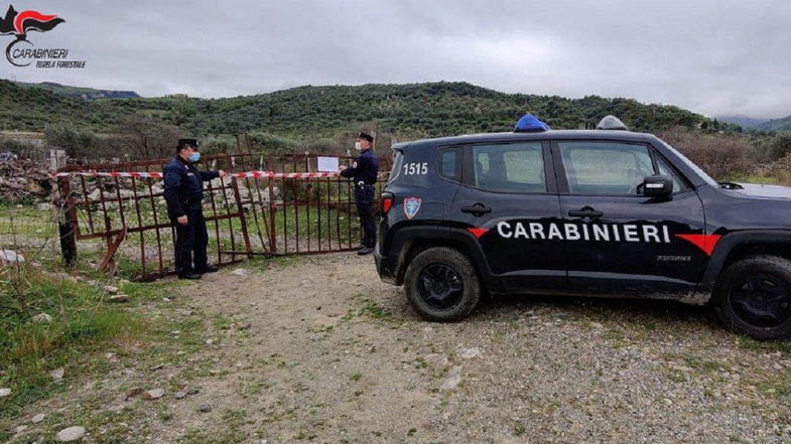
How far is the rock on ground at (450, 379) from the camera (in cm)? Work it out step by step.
Edge pixels: (461, 366), (445, 391)
Physical size ~ 21.1 cm
Apparent size = sqrt((461 - 445)**2 + (391 - 366)**2) = 30 px
Focal length ~ 490 px
Depth = focal length * physical size / apparent size = 490 * 21.1 / 30 = 344.6 cm
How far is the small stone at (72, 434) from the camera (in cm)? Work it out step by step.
Edge pixels: (55, 438), (85, 430)
Physical size ~ 18.3 cm
Apparent size = sqrt((85 - 55)**2 + (438 - 430)**2) = 31 px
Depth = focal length * physical size / apparent size = 490 * 18.3 / 31 = 289.3 cm
